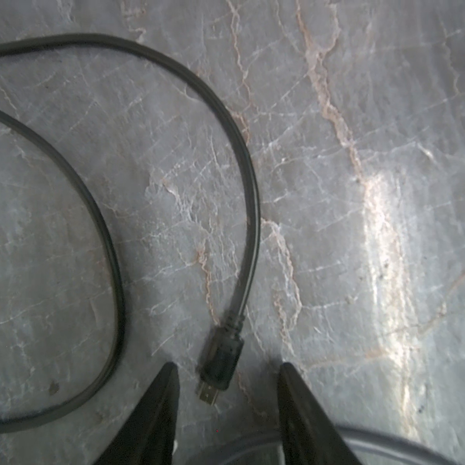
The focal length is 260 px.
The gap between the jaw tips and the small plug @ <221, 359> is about 6 mm.
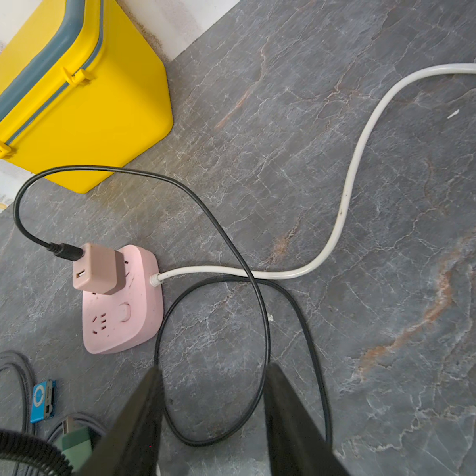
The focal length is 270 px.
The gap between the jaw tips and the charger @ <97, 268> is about 199 mm.
